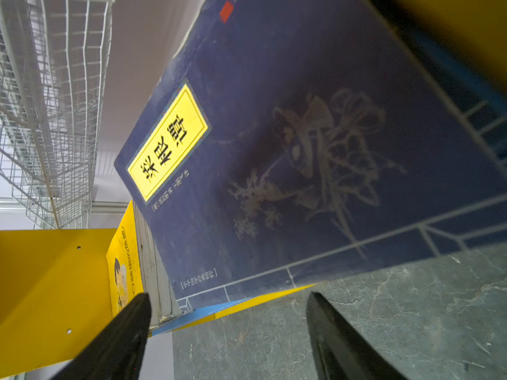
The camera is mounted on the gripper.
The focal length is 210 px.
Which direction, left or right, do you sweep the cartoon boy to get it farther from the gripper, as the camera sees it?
left
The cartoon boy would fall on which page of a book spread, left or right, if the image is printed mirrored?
right
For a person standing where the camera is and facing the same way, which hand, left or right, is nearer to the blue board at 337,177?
right
